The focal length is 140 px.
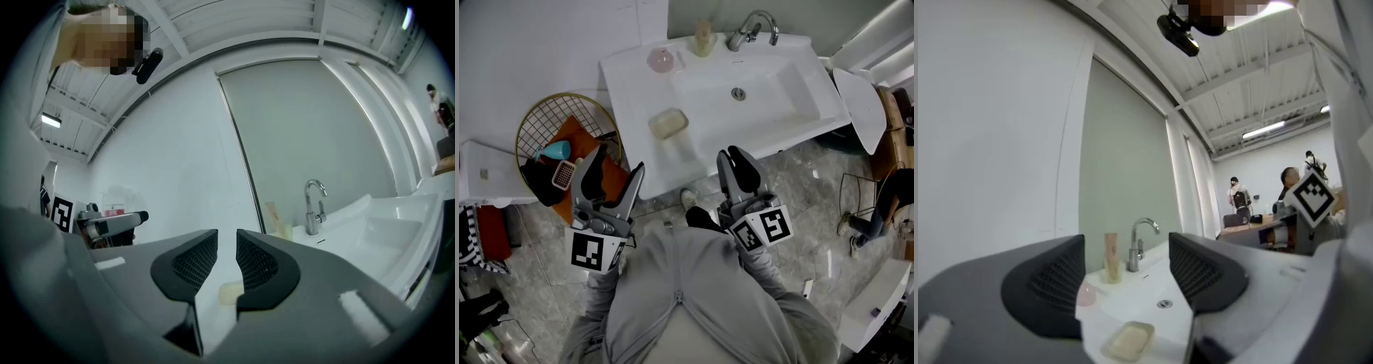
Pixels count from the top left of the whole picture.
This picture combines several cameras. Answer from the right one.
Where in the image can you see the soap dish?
[1129, 341]

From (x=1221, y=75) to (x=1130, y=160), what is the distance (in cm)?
203.4

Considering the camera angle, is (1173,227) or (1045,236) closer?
(1045,236)

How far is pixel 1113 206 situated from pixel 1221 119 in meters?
3.207

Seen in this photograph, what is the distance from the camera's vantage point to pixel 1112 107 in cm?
110.5

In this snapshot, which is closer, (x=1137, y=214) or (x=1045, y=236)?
(x=1045, y=236)

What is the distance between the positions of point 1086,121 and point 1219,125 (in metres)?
3.333

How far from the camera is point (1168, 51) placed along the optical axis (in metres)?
1.325

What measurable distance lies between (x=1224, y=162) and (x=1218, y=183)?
0.661 metres

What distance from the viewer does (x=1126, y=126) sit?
48.81 inches

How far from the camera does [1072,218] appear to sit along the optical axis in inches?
19.06

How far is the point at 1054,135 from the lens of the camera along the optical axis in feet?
1.561

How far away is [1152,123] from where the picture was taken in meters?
1.758

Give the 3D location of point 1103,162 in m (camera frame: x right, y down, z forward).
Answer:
(-0.281, -0.127, 0.904)

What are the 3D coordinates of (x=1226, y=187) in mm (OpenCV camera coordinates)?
(2436, 180, 3958)

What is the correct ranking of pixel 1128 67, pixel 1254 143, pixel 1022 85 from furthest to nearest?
pixel 1254 143, pixel 1128 67, pixel 1022 85

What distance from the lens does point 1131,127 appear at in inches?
51.11

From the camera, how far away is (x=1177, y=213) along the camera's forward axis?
1779 mm
